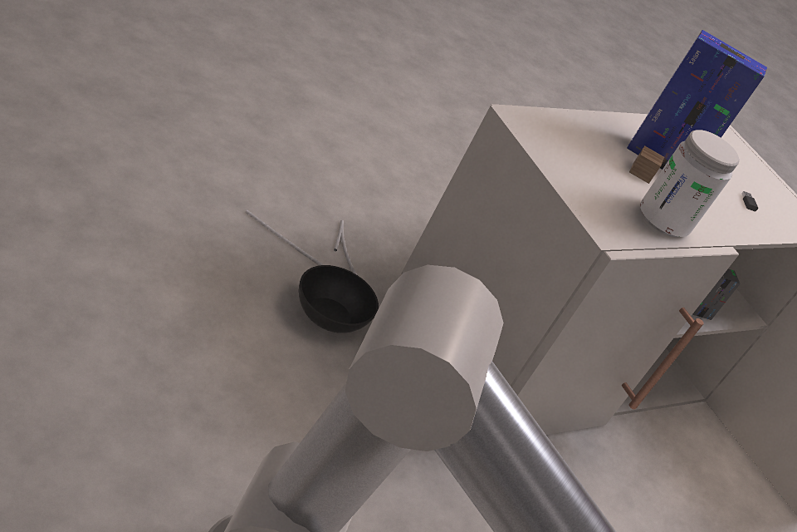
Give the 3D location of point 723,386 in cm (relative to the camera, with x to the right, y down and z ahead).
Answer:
(49.0, 18.2, 162.6)

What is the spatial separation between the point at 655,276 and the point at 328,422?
0.51 meters

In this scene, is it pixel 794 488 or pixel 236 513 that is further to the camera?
pixel 794 488

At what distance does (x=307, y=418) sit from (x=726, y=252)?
54.8 cm

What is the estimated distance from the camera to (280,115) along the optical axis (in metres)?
1.79

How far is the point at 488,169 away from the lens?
136.2cm

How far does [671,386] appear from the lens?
164.1 cm

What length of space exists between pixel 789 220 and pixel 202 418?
81.0cm

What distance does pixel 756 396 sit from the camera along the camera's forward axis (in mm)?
1580

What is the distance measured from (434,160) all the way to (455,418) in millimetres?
1066

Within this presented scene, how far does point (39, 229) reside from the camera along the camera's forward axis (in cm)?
137.7

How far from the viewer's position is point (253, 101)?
5.854 feet

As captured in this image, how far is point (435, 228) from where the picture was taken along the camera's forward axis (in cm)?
145.9

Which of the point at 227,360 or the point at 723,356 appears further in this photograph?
the point at 723,356

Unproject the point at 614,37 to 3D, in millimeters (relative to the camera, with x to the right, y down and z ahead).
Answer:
(521, -549, 2601)

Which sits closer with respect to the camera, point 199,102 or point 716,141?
point 716,141

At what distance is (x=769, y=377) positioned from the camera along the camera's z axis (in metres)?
1.56
